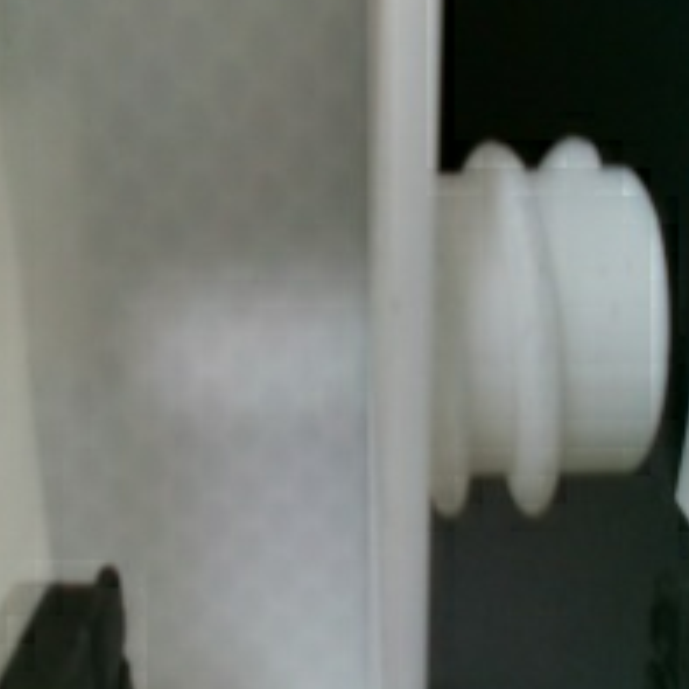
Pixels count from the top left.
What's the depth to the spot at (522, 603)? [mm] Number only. 109
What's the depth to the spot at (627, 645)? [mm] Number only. 111
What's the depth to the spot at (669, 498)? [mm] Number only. 105
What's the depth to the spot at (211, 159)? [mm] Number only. 92
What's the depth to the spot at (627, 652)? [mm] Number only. 111
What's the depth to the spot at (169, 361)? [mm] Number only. 98
